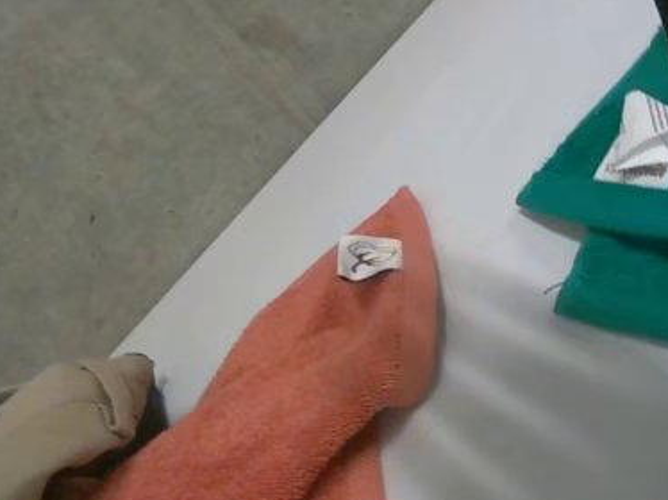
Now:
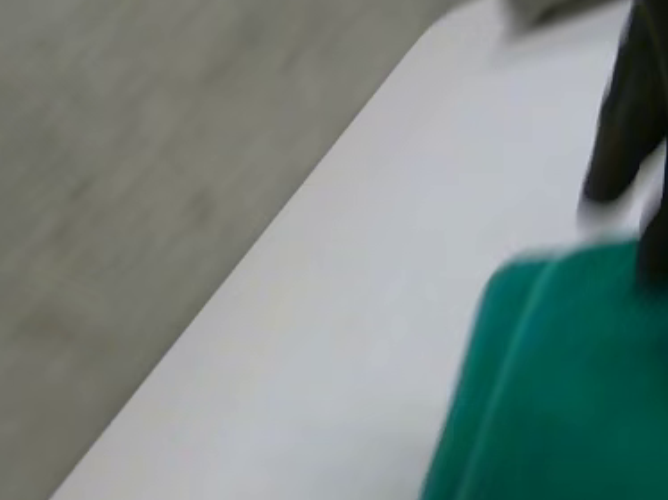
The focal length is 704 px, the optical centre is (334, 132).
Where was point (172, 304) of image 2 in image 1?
[355, 50]
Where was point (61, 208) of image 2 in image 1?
out of view
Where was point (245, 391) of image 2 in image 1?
[422, 100]
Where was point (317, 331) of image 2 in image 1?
[492, 47]
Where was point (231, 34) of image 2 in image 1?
out of view
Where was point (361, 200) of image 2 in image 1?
out of view
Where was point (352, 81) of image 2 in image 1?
out of view
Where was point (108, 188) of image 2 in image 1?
out of view
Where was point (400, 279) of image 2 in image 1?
out of view
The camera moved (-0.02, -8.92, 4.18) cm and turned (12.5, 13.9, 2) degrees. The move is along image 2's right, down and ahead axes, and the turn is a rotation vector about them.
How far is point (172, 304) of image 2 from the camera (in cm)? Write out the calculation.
In image 1: (355, 50)
Lens distortion: small
With the camera's turn undone = (355, 50) rotated by (-12.5, -13.9, -2) degrees = (181, 207)
Disparity in y = 207 - 304 = -97 px
Pixels from centre = 207 - 132 = 75 px
Depth = (focal length * move down - pixels from centre * move ahead) / disparity = (704 * (-8.92) - 75 * 4.18) / (-97) = (-6279.68 - 313.5) / (-97) = -6593.18 / (-97) = 68.0 cm
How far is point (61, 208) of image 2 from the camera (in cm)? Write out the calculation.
In image 1: out of view, so can't triangulate
Depth by eye ≈ 62.9 cm
